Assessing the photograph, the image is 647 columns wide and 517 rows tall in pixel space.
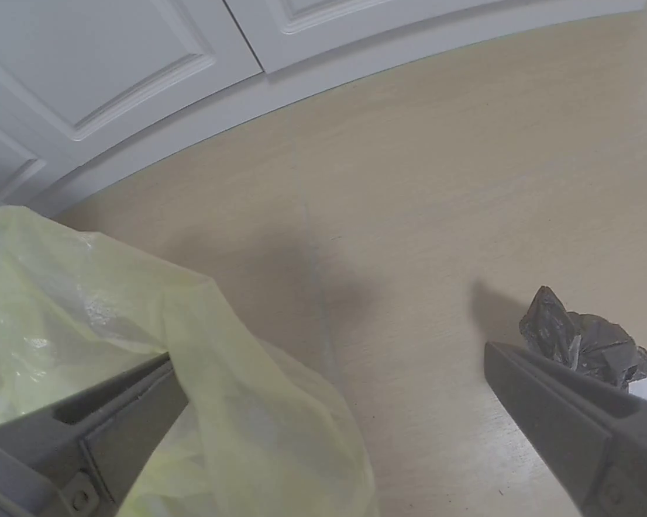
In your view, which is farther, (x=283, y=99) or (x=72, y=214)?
(x=72, y=214)

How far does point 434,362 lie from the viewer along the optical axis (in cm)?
29.4

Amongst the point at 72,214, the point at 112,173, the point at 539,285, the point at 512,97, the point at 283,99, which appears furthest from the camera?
the point at 72,214

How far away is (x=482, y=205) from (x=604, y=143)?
0.674 feet

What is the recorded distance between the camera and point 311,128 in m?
0.43

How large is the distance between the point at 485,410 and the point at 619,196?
0.29 m

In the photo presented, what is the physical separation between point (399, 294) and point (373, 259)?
0.05 m

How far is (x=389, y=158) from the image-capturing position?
377 millimetres

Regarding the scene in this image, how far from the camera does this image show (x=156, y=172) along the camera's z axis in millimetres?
515

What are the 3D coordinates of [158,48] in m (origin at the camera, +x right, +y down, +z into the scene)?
(-0.225, -0.266, 0.311)

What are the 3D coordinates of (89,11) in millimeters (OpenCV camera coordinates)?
(-295, -280, 234)

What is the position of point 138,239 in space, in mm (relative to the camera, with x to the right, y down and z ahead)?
(-315, -23, 473)

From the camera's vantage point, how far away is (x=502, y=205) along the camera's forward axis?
0.31 meters

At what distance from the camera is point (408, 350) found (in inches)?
12.04

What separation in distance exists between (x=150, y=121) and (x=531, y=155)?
565mm

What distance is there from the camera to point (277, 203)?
1.341 feet

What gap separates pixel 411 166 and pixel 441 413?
284 millimetres

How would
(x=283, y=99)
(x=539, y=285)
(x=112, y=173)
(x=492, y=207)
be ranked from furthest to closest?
(x=112, y=173)
(x=283, y=99)
(x=492, y=207)
(x=539, y=285)

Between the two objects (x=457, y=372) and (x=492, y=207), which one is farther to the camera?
(x=492, y=207)

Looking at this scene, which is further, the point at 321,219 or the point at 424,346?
the point at 321,219

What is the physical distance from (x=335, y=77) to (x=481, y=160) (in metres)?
0.26

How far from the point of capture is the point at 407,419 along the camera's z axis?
286 millimetres

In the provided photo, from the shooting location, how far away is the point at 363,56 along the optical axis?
392 millimetres
